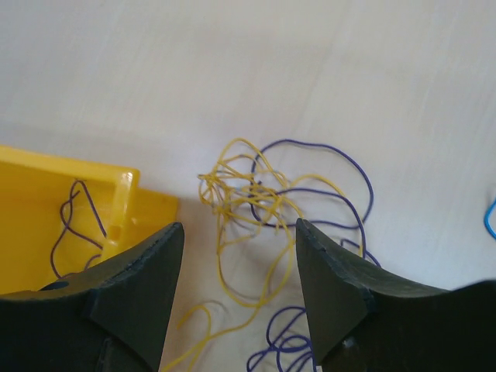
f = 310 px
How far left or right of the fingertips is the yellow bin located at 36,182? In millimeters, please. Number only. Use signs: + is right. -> -142
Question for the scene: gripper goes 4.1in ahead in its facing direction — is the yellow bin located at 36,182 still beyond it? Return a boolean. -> False
